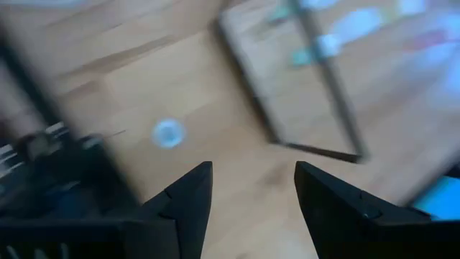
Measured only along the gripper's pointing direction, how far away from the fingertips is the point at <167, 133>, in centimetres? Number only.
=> 20.8
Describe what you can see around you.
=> I'm looking at a blurry, wood-toned surface, with the two dark fingers of my gripper at the bottom of the view. A dark-edged rectangular frame or tray lies near the top, and a small pale blue round thing sits to the left of it. There are dark shapes on the far left and some blurred pale and bright blue patches on the right.
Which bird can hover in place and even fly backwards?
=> The hummingbird
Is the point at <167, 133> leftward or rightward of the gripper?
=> left
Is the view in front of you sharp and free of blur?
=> No, much of the view is blurred.
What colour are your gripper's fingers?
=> My gripper's fingers are black.
